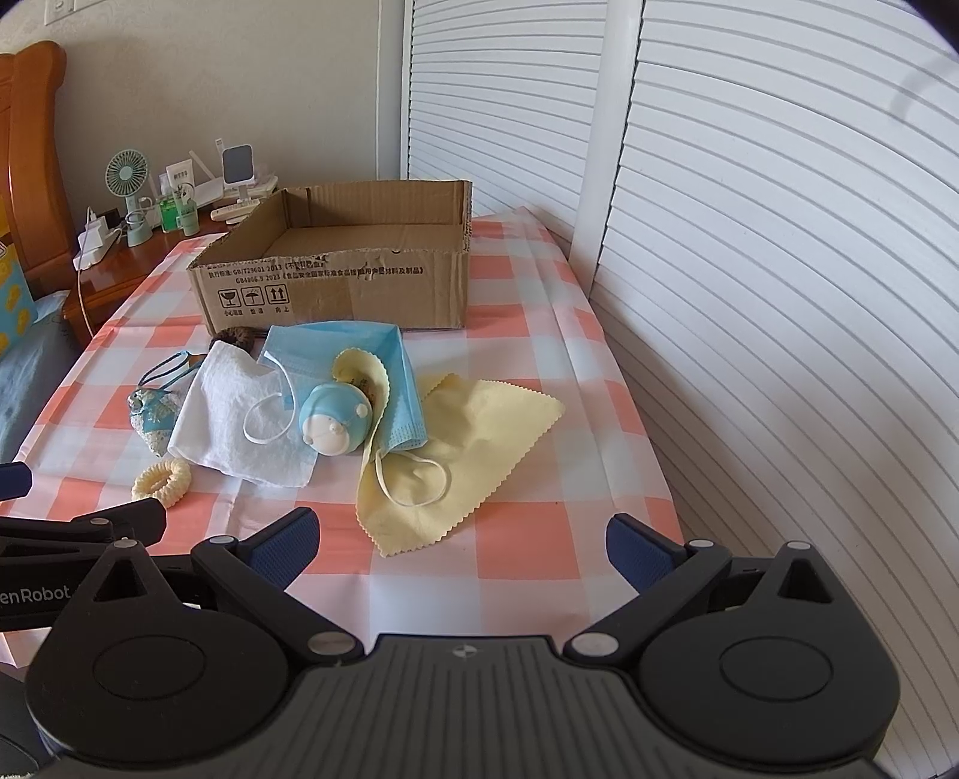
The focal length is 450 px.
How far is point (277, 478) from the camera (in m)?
0.266
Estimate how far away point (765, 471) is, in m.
0.353
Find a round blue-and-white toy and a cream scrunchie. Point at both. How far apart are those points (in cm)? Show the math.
Round blue-and-white toy: pixel (337, 412), depth ~ 26.4 cm
Cream scrunchie: pixel (165, 482), depth ~ 25.7 cm
Gap across the image ~ 13.9 cm
Depth gap = 26.4 - 25.7 = 0.7 cm
Total distance = sqrt(gap across the image**2 + depth gap**2) = sqrt(13.9**2 + 0.7**2) = 13.9 cm
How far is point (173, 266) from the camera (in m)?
0.497
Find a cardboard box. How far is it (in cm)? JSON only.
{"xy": [281, 266], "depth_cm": 33.5}
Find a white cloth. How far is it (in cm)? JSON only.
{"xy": [208, 436], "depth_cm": 26.9}
